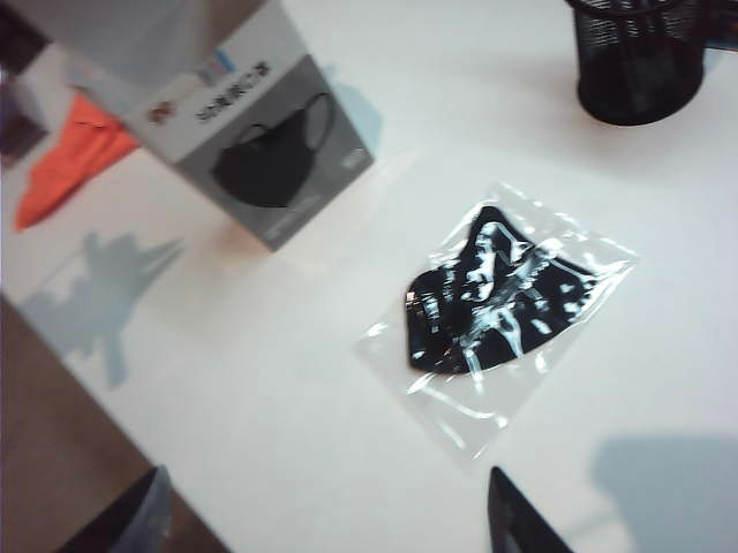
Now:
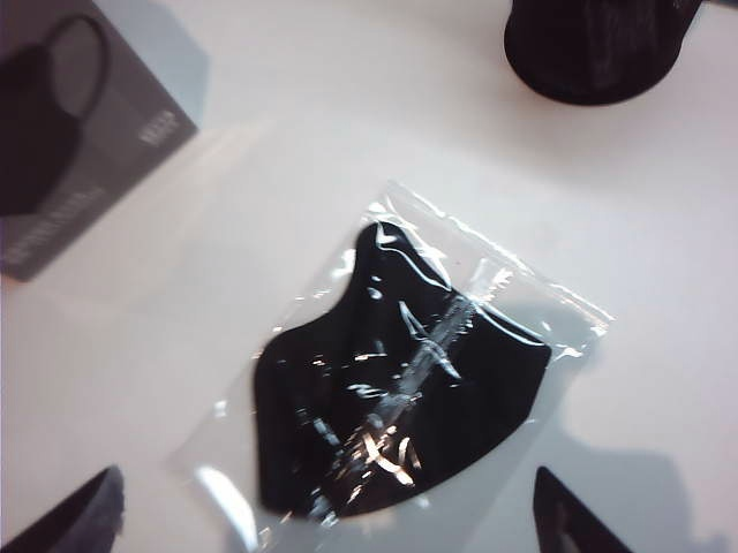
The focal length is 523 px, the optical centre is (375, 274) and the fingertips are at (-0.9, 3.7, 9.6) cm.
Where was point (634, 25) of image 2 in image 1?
[659, 70]
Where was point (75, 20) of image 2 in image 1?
[320, 96]
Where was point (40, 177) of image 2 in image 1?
[291, 185]
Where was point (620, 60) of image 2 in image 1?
[652, 93]
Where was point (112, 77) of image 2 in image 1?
[333, 127]
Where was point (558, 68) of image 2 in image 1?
[611, 102]
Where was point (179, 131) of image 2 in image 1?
[364, 160]
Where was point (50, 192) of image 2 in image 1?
[294, 195]
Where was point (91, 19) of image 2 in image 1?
[327, 95]
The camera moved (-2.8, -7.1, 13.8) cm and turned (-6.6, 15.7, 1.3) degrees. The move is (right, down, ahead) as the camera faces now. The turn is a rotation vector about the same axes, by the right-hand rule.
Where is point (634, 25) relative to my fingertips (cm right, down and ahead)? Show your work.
Same point in image 1: (659, 70)
Lens distortion: small
Without the rotation = (659, 70) rotated by (6.6, -15.7, -1.3) degrees = (498, 17)
Disparity in x = 498 - 634 = -136 px
Pixels from centre = 498 - 375 = 123 px
Depth = (focal length × move right - pixels from centre × move ahead) / disparity = (523 × (-2.8) - 123 × 13.8) / (-136) = (-1464.4 - 1697.4) / (-136) = -3161.8 / (-136) = 23.2 cm
Right of the camera = (x - centre x) × depth / focal length = (634 - 375) × 23.2 / 523 = 11.5 cm
Down from the camera = (y - centre y) × depth / focal length = (25 - 274) × 23.2 / 523 = -11.0 cm
Offset = (right, down, depth) - fingertips = (11.5, -11.0, 23.2) - (-0.9, 3.7, 9.6) = (12.4, -14.7, 13.6) cm
Would the fingertips close on that exact spot? no
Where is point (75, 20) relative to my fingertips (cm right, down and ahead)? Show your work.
Same point in image 1: (320, 96)
Lens distortion: small
Without the rotation = (320, 96) rotated by (6.6, -15.7, -1.3) degrees = (154, 12)
Disparity in x = 154 - 75 = 79 px
Pixels from centre = 154 - 375 = -221 px
Depth = (focal length × move right - pixels from centre × move ahead) / disparity = (523 × (-2.8) - (-221) × 13.8) / 79 = (-1464.4 - (-3049.8)) / 79 = 1585.4 / 79 = 20.1 cm
Right of the camera = (x - centre x) × depth / focal length = (75 - 375) × 20.1 / 523 = -11.5 cm
Down from the camera = (y - centre y) × depth / focal length = (20 - 274) × 20.1 / 523 = -9.8 cm
Offset = (right, down, depth) - fingertips = (-11.5, -9.8, 20.1) - (-0.9, 3.7, 9.6) = (-10.6, -13.5, 10.5) cm
Would the fingertips close on that exact spot? no
